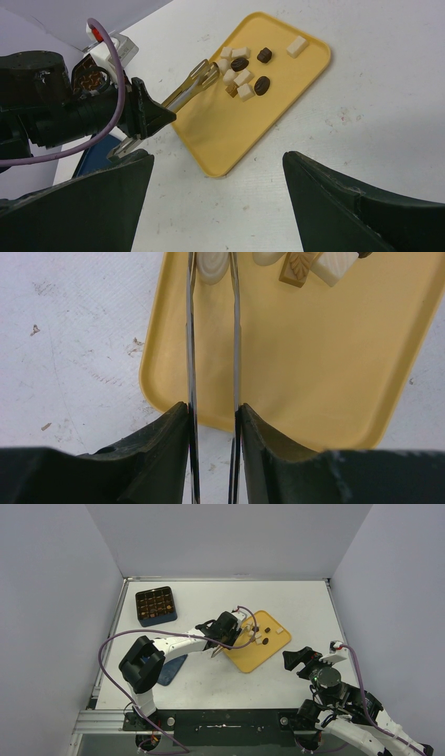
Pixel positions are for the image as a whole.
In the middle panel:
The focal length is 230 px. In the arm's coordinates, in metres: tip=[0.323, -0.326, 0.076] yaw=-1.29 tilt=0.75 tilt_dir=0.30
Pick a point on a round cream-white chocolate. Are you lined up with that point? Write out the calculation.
Round cream-white chocolate: at (211, 265)
Where the gripper would land if lowered straight down: (217, 390)
Offset right in the image ≈ -0.003 m
Offset up in the image ≈ 0.100 m
Image right, in the arm's axes = (cos(yaw), sin(yaw)) = (cos(-1.29), sin(-1.29)) = (0.277, -0.961)
Image up, in the arm's axes = (-sin(yaw), cos(yaw)) = (0.961, 0.277)
Move = offset right * image right + offset up * image up = -0.003 * (0.277, -0.961) + 0.100 * (0.961, 0.277) = (0.095, 0.031) m
Goal = tip + move = (0.323, -0.326) + (0.095, 0.031) = (0.418, -0.295) m
Length of the move = sqrt(0.095^2 + 0.031^2) = 0.100 m
Lined up (within 0.02 m)? 0.100 >= 0.02, so no
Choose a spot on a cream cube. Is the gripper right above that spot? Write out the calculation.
Cream cube: at (333, 263)
Where the gripper would land if lowered straight down: (217, 390)
Offset right in the image ≈ 0.090 m
Offset up in the image ≈ 0.103 m
Image right, in the arm's axes = (cos(yaw), sin(yaw)) = (cos(-1.29), sin(-1.29)) = (0.277, -0.961)
Image up, in the arm's axes = (-sin(yaw), cos(yaw)) = (0.961, 0.277)
Move = offset right * image right + offset up * image up = 0.090 * (0.277, -0.961) + 0.103 * (0.961, 0.277) = (0.124, -0.058) m
Goal = tip + move = (0.323, -0.326) + (0.124, -0.058) = (0.447, -0.384) m
Length of the move = sqrt(0.124^2 + (-0.058)^2) = 0.137 m
Lined up (within 0.02 m)? 0.137 >= 0.02, so no
